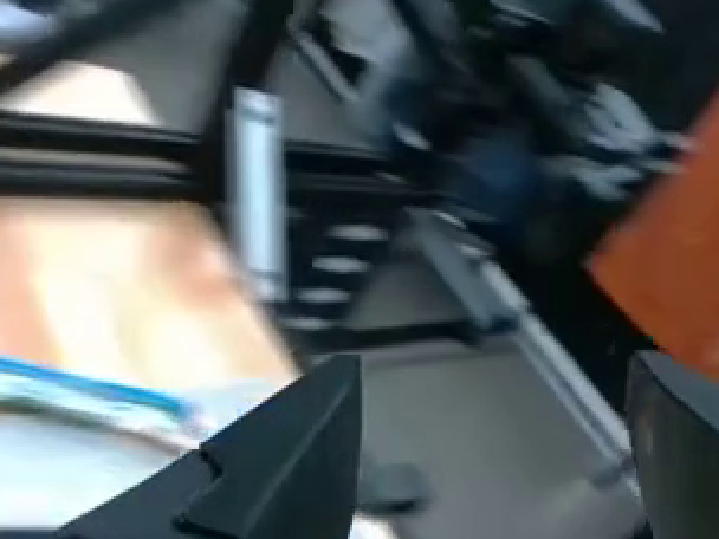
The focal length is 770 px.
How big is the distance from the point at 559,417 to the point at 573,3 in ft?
5.562

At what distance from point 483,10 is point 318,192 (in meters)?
0.222

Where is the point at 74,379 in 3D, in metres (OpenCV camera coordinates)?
(-0.152, 0.059, 0.427)

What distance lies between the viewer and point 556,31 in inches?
24.96

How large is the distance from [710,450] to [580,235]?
56.6cm

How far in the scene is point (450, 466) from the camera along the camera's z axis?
5.906 ft

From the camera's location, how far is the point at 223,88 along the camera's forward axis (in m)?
0.576

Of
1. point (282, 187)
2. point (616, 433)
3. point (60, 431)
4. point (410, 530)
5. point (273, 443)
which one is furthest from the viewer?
point (616, 433)

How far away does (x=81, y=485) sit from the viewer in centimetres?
40.3

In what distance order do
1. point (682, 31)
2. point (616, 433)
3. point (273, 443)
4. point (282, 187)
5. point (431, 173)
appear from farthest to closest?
point (616, 433), point (682, 31), point (431, 173), point (282, 187), point (273, 443)

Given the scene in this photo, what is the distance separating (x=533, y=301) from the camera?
2.403 m

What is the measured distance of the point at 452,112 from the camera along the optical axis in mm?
721

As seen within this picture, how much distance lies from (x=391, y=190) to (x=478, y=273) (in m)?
1.833

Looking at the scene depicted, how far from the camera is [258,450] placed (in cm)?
7.6

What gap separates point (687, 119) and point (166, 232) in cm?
159.1

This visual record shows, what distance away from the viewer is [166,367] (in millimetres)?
487

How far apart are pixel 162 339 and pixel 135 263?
2.84 inches

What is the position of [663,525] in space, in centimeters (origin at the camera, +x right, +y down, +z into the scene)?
(3.7, 3.1, 9.0)

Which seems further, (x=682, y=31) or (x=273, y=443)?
(x=682, y=31)

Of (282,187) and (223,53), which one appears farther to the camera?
(282,187)

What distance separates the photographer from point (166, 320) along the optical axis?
51.7cm

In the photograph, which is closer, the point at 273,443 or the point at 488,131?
the point at 273,443

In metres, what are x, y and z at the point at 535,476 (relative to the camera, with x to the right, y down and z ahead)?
(0.445, 0.520, 1.898)
